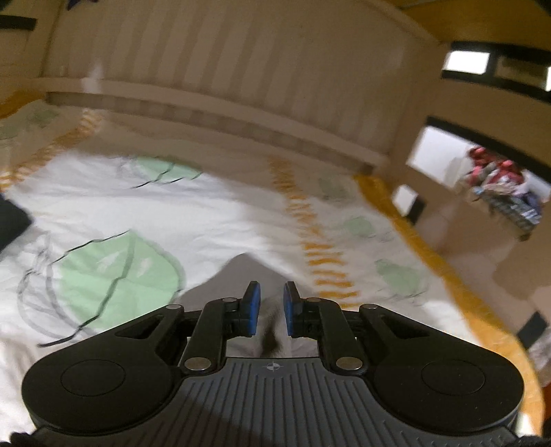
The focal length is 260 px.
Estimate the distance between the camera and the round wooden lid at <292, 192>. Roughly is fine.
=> This photo doesn't show any round wooden lid.
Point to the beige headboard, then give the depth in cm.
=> <224, 62>, 86 centimeters
